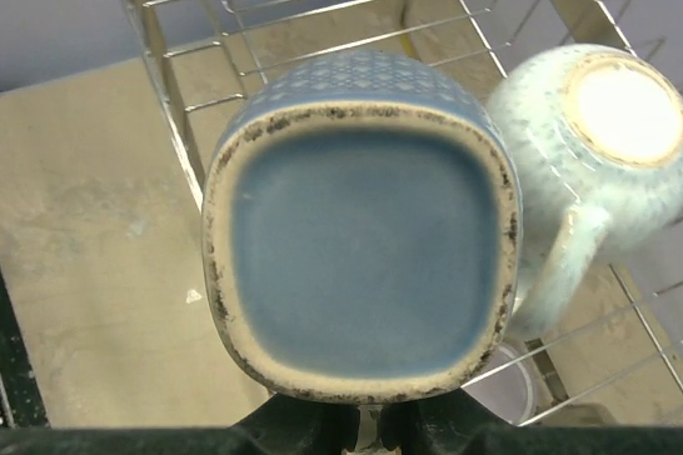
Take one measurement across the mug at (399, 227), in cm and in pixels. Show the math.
Real size ≈ 4.8 cm
Opposite edges: (203, 227), (516, 227)
Size in the image = 516 − 203 = 313 px
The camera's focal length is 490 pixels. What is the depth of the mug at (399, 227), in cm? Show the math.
Depth = focal length × real size / size in the image = 490 × 4.8 / 313 = 7.5 cm
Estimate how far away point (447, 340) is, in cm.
8.0
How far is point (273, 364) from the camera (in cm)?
7.9
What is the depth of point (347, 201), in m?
0.08
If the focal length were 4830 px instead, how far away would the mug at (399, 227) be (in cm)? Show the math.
Depth = focal length × real size / size in the image = 4830 × 4.8 / 313 = 74.1 cm
